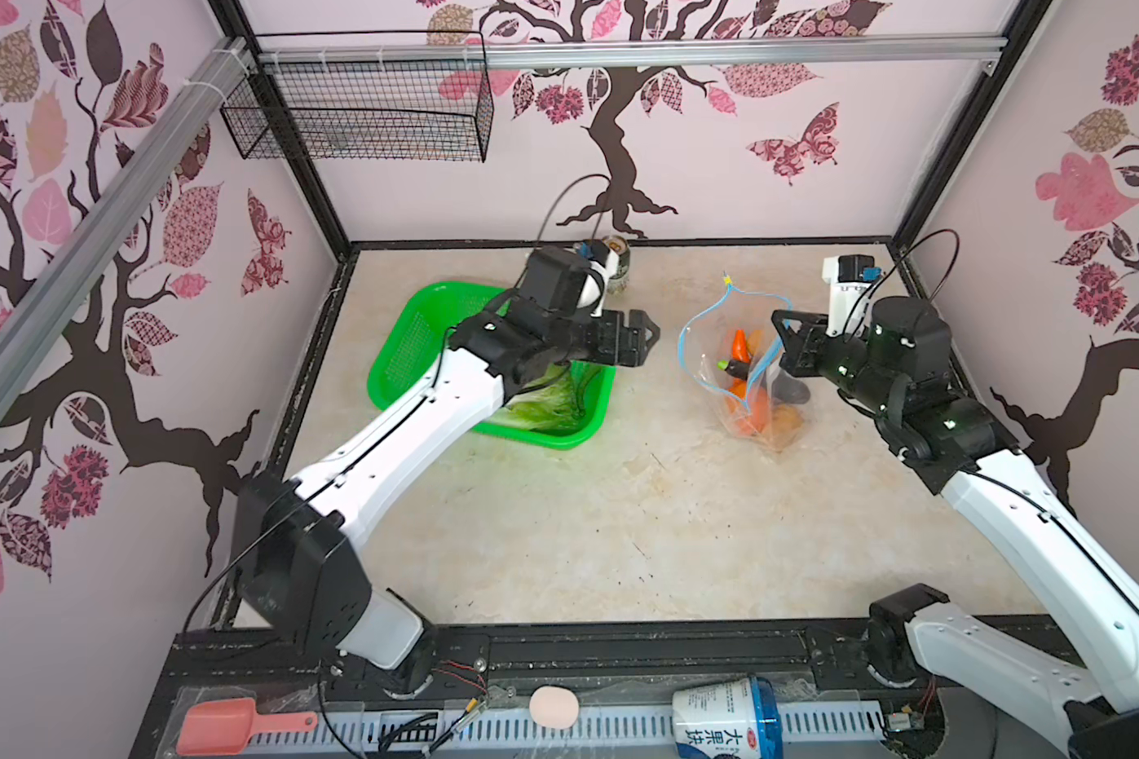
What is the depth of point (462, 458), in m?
0.948
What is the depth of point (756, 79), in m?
1.015
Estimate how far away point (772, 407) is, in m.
0.883
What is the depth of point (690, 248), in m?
1.233
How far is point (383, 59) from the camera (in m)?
0.925
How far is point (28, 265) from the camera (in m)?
0.590
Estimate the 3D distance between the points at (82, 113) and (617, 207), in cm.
84.1
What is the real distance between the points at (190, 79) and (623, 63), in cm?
63.6
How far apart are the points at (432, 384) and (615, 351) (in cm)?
23.7
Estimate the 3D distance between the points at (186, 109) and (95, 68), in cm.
11.6
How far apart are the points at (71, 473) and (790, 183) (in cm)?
118.3
